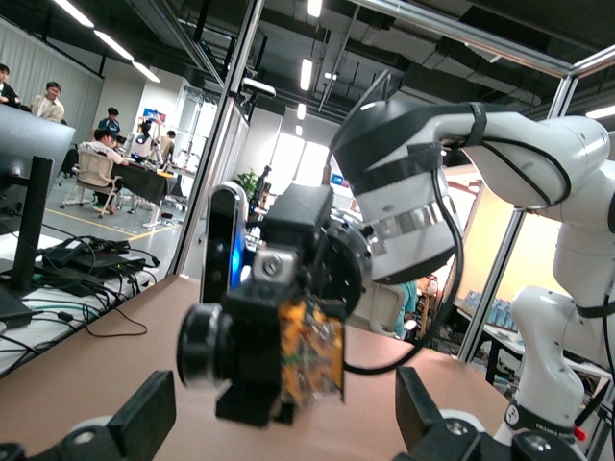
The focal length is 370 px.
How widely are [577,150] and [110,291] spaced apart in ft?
3.725

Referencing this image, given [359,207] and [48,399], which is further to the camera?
[48,399]

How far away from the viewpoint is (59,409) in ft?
1.905

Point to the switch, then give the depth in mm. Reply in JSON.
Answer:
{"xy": [310, 352], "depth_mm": 188}

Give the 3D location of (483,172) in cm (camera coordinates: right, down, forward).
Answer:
(21.9, -7.9, 46.7)

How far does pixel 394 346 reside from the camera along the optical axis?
1451mm

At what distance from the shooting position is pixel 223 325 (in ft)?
0.603

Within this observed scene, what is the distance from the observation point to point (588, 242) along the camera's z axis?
0.549m

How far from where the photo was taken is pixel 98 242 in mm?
1315

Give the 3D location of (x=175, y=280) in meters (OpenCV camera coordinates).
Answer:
(-0.501, 0.172, 1.379)

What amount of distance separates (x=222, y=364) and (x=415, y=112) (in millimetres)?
296

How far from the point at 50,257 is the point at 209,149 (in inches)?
24.43

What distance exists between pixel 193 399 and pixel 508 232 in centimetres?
120.3

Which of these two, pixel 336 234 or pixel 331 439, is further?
pixel 331 439

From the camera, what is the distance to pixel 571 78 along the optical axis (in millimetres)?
1346

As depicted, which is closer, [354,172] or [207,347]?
[207,347]

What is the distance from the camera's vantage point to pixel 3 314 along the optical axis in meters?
0.764

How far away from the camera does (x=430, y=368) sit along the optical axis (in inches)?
52.33
